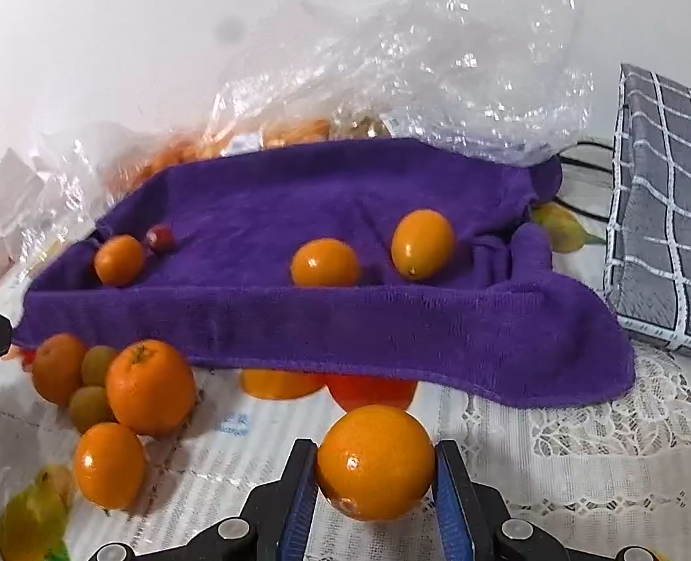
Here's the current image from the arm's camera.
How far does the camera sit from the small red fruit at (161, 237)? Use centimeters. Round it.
Roughly 29 centimeters.
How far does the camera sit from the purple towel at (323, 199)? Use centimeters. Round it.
Roughly 32 centimeters.
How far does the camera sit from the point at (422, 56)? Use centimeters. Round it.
Roughly 34 centimeters.
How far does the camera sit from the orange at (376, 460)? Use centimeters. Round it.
Roughly 10 centimeters.
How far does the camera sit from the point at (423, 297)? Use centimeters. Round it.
Roughly 15 centimeters.
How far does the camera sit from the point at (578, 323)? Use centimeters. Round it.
Roughly 14 centimeters.
